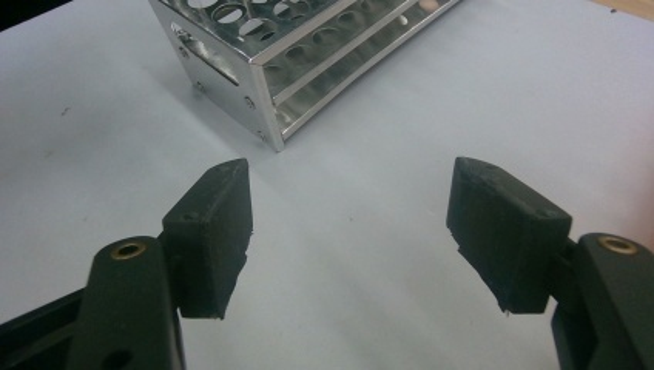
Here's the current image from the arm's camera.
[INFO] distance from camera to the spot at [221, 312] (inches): 3
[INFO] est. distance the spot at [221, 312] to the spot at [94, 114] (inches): 10
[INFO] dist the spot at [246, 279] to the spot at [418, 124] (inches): 6
